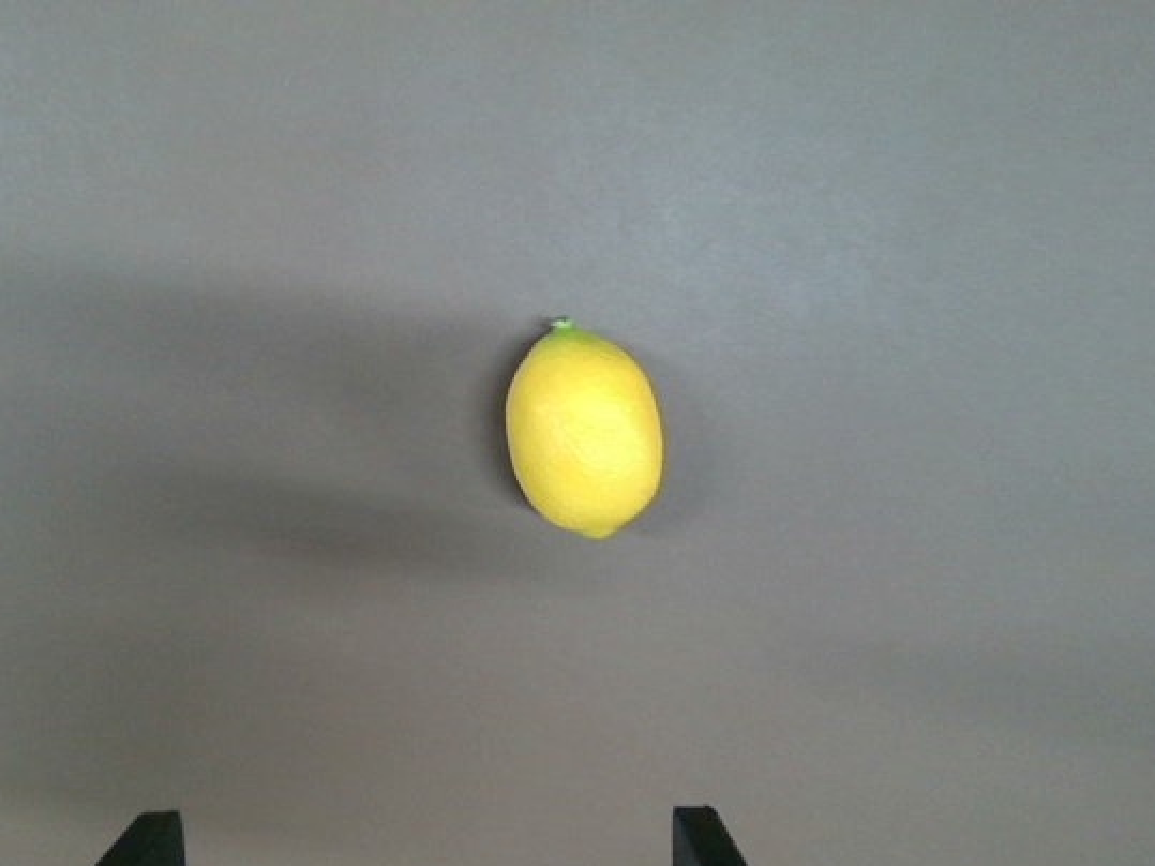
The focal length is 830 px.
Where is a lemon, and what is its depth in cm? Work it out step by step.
Location: (581, 419)
Edges: (542, 514), (626, 355)
Size in the image = √((626 - 542)² + (514 - 355)²) = 180 px
Actual size ≈ 7.5 cm
Distance from the camera = focal length · actual size / size in the image = 830 · 7.5 / 180 = 34.6 cm
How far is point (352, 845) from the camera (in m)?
0.462
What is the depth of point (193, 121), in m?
0.369
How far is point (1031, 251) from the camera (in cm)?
36.0
